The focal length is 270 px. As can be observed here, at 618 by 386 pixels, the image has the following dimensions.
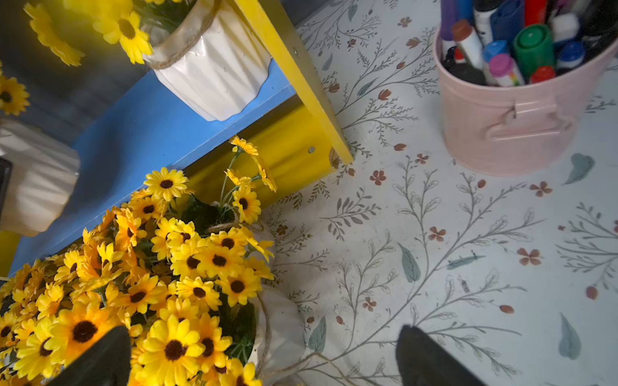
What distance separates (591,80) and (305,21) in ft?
1.393

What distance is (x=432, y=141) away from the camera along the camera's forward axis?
1.026 ft

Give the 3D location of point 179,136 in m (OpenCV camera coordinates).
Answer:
(-0.139, -0.056, 0.275)

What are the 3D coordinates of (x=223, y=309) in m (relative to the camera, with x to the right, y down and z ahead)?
(-0.075, 0.093, 0.231)

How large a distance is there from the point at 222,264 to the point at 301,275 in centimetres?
12.2

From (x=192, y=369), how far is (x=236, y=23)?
8.96 inches

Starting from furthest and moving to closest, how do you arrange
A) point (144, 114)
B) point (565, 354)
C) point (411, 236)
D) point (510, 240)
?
point (144, 114) → point (411, 236) → point (510, 240) → point (565, 354)

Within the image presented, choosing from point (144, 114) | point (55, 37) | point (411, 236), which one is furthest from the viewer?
point (144, 114)

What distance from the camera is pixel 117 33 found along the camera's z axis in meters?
0.154

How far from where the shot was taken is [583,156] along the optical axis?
257 mm

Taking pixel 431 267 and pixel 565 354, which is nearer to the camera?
pixel 565 354

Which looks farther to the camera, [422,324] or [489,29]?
[422,324]

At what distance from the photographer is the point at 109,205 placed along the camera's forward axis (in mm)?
288

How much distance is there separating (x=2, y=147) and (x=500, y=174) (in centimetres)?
42.4

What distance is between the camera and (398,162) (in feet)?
1.050

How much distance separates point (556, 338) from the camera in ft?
0.735

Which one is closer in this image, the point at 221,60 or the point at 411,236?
the point at 221,60

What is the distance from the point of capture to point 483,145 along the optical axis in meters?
0.240

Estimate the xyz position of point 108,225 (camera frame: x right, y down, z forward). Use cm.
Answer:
(-21.5, 3.2, 26.7)

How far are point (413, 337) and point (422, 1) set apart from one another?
426 mm

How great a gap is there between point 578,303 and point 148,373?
29.5 cm

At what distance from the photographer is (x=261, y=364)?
8.89 inches

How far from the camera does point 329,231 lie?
32.3 cm
